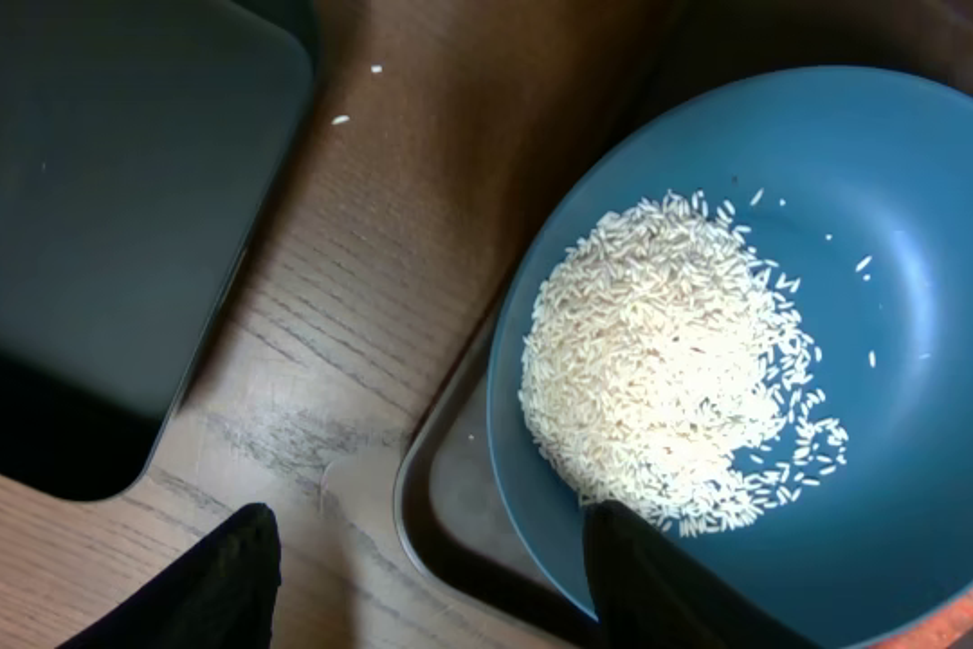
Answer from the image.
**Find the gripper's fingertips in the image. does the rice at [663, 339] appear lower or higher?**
Higher

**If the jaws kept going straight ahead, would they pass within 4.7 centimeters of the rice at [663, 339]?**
No

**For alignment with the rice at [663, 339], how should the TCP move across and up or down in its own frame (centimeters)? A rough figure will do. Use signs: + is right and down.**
[9, 3]

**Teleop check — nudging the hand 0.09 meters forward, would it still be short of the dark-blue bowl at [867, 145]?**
Yes

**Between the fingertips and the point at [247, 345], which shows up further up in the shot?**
The point at [247, 345]

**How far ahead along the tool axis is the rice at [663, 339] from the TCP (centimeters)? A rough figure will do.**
13

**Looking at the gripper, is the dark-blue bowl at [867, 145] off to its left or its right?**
right

